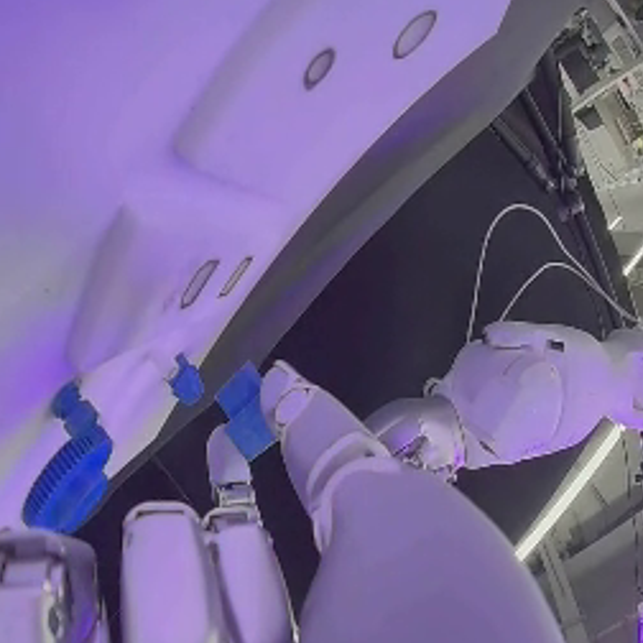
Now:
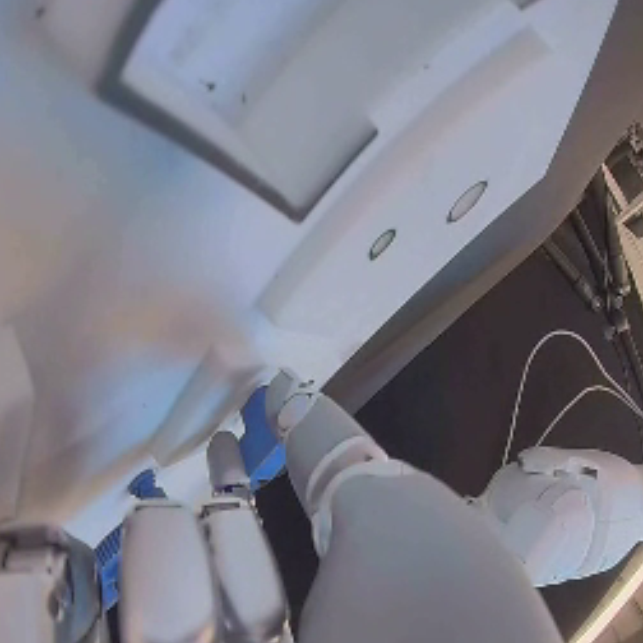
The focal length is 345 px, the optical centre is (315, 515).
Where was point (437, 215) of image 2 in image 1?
[382, 45]
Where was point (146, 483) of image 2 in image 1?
[70, 399]
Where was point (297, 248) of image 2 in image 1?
[218, 68]
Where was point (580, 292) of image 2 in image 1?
[533, 173]
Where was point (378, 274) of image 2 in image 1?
[318, 114]
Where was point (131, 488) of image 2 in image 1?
[54, 408]
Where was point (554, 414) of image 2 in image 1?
[517, 288]
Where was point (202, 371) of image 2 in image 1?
[114, 238]
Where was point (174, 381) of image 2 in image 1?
[81, 255]
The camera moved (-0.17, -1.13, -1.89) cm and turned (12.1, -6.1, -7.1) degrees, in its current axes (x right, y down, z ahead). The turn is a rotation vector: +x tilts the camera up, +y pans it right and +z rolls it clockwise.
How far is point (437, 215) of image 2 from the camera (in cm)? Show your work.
In image 1: (382, 45)
Lens distortion: too large to triangulate
Depth by eye ≈ 11.7 cm
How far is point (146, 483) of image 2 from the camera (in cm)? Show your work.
In image 1: (70, 399)
Lens distortion: too large to triangulate
Depth by eye ≈ 14.8 cm
